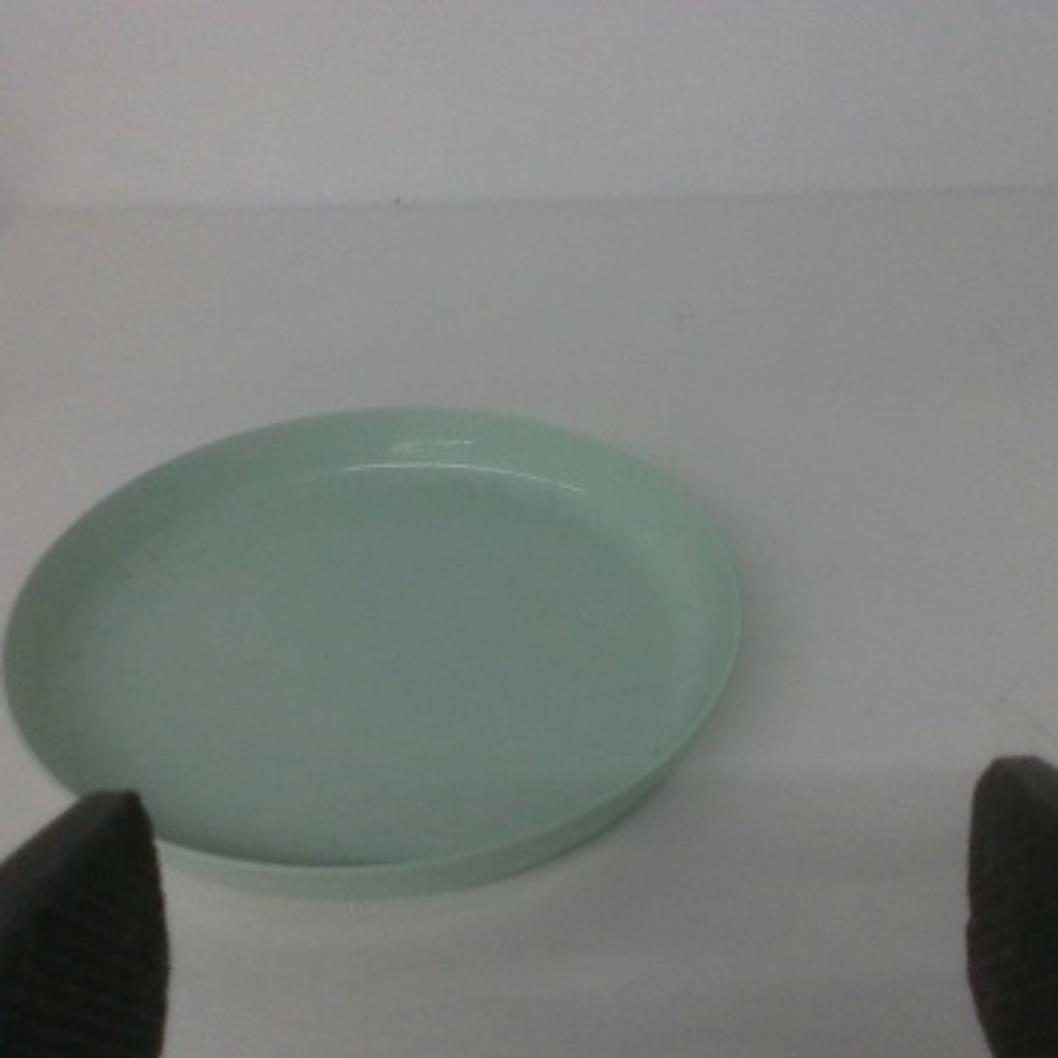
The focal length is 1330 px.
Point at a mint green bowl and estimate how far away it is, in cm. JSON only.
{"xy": [377, 648], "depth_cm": 34.1}
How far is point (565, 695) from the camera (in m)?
0.324
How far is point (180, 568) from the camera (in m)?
0.373
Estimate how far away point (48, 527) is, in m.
0.397
